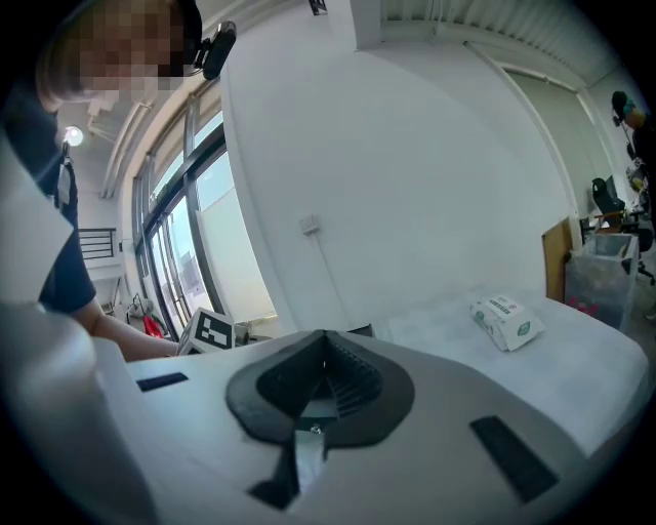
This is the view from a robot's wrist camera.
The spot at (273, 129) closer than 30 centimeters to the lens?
Nope.
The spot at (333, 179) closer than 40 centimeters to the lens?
Nope.
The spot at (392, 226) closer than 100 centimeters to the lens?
Yep.
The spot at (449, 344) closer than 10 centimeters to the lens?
Nope.
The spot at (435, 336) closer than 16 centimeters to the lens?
Nope.
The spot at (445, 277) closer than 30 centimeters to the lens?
Nope.
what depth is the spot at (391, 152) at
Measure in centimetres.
65.5
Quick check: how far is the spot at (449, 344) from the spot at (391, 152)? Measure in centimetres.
82.5
